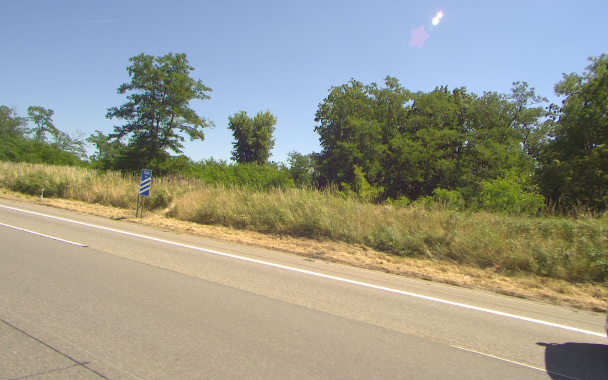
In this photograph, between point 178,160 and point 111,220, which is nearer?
point 111,220

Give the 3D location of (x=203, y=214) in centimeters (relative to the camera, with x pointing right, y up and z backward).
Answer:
(-549, -132, -2163)

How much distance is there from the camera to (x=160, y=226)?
2112 centimetres

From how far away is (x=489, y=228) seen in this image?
1548cm

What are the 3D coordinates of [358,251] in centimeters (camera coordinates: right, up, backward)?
(225, -244, -1598)

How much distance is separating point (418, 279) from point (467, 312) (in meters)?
4.92

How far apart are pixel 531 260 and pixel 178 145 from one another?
124ft

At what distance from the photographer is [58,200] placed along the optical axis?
98.1ft

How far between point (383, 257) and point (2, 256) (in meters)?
11.9

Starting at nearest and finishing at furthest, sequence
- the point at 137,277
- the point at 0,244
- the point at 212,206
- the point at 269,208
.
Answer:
the point at 137,277 → the point at 0,244 → the point at 269,208 → the point at 212,206

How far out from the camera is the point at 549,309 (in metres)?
10.3

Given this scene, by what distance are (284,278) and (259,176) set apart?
33043 mm

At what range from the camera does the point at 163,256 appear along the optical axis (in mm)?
10861

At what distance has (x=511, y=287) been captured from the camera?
39.8 ft

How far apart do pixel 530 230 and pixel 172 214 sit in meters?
18.3

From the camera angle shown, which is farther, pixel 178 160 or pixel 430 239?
pixel 178 160

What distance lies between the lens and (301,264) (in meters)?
13.5

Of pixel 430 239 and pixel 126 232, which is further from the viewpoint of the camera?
pixel 126 232

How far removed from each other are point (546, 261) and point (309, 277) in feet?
28.3

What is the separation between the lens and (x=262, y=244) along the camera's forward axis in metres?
17.3

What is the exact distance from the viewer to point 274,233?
61.8ft

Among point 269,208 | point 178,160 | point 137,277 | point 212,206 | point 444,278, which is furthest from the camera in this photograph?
point 178,160

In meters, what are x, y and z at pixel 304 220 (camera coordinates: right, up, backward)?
(0.02, -1.38, -18.33)
